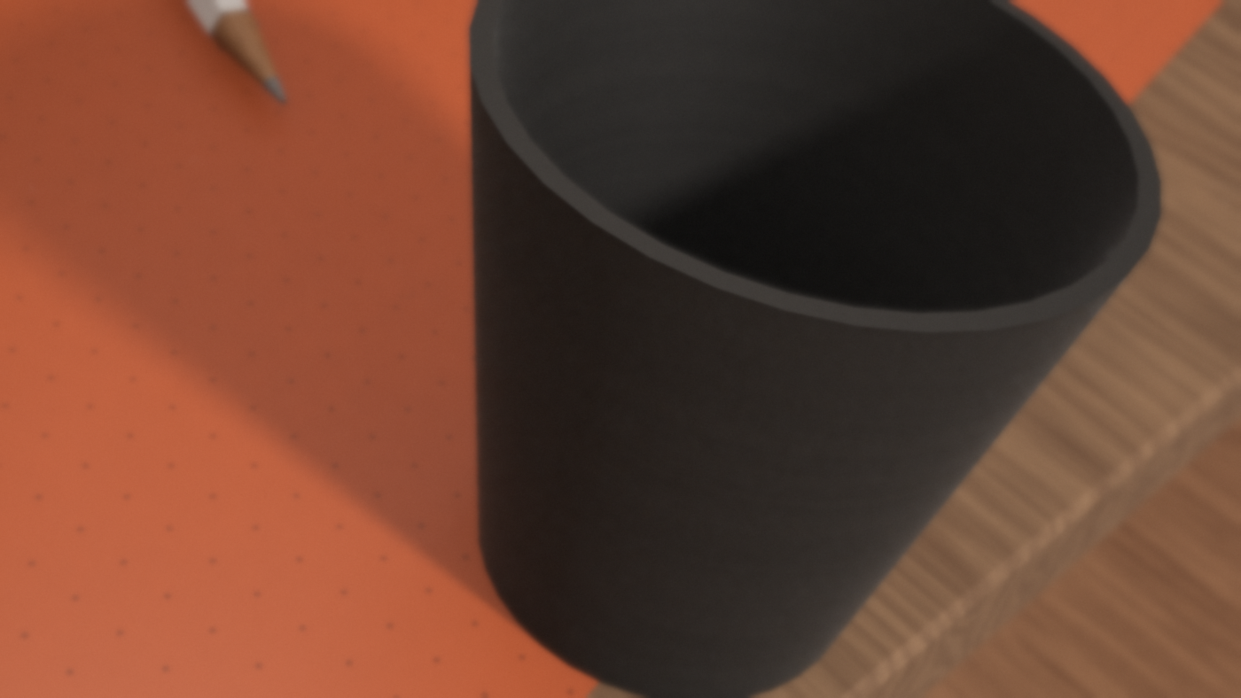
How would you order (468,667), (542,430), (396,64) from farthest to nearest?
(396,64) → (468,667) → (542,430)

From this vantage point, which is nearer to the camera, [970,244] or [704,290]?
[704,290]

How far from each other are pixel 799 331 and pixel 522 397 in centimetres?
4.7

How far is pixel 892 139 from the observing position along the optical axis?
23.7cm

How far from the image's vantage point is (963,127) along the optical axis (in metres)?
0.229

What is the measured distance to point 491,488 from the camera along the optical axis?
0.225 meters

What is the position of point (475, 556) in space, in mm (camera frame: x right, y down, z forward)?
(-22, 32, 244)

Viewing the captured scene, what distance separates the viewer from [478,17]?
0.193 metres

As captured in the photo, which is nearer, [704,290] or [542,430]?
[704,290]

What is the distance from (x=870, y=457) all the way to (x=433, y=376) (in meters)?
0.105

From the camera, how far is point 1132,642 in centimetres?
130.6

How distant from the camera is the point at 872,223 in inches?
9.61

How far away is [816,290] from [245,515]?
95 millimetres

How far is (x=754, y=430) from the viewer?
18.0 centimetres

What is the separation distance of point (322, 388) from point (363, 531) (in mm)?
31

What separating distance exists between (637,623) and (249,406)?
7.9 centimetres

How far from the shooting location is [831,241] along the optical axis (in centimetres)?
24.9

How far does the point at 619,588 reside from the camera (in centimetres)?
21.2

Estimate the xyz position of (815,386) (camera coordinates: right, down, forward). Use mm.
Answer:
(21, 4, 173)

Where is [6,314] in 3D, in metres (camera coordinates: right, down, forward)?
(-0.100, -0.006, 0.261)

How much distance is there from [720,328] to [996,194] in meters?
0.074

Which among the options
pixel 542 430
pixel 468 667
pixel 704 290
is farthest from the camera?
pixel 468 667
